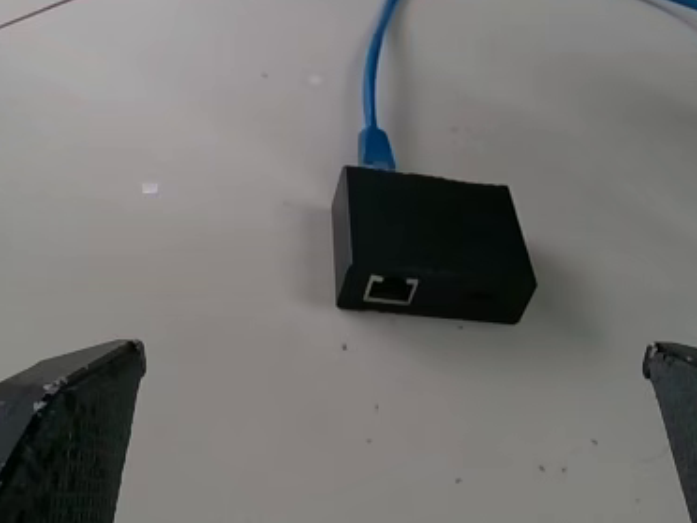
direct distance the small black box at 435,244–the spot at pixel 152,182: 9.1 centimetres
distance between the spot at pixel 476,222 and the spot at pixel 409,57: 11.7 centimetres
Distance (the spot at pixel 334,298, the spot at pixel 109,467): 13.1 centimetres
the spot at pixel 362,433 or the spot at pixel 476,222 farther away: the spot at pixel 476,222
